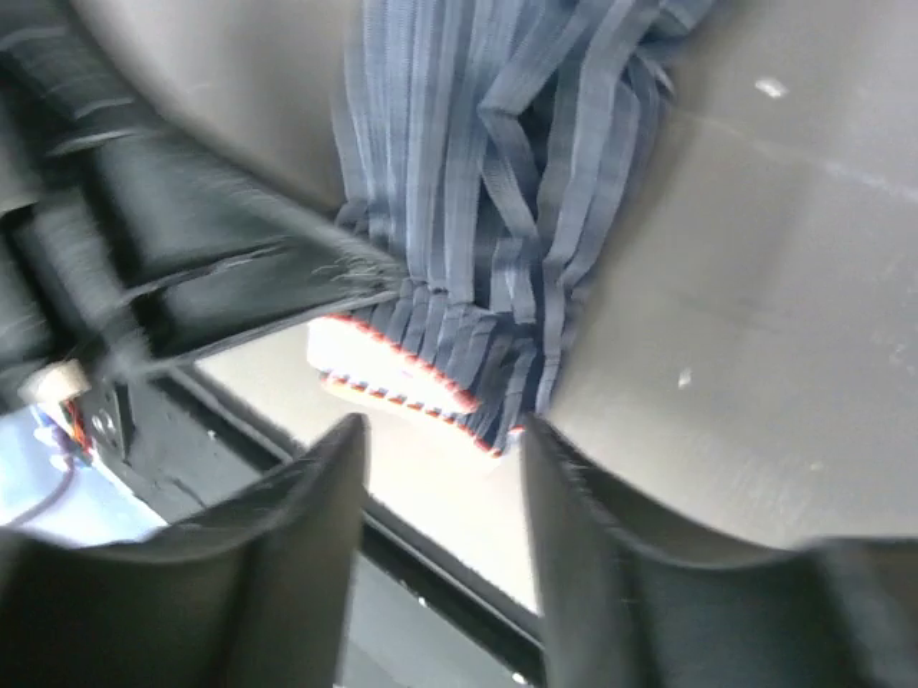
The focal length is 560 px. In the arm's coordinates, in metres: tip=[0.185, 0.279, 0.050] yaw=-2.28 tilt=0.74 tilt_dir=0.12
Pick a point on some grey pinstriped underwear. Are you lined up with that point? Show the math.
Grey pinstriped underwear: at (495, 121)
Where the gripper would land if lowered straight down: (502, 382)
Error right in the image: about 0.000 m
Error up in the image: about 0.075 m
Image right, in the arm's axes = (cos(yaw), sin(yaw)) = (cos(-2.28), sin(-2.28)) = (-0.651, -0.759)
Image up, in the arm's axes = (-sin(yaw), cos(yaw)) = (0.759, -0.651)
Move = error right * image right + error up * image up = 0.000 * (-0.651, -0.759) + 0.075 * (0.759, -0.651) = (0.057, -0.049) m
Target = tip + move = (0.185, 0.279) + (0.057, -0.049) = (0.242, 0.230) m
Length of the move = sqrt(0.057^2 + (-0.049)^2) = 0.075 m
Lined up (within 0.02 m)? 0.075 >= 0.02, so no
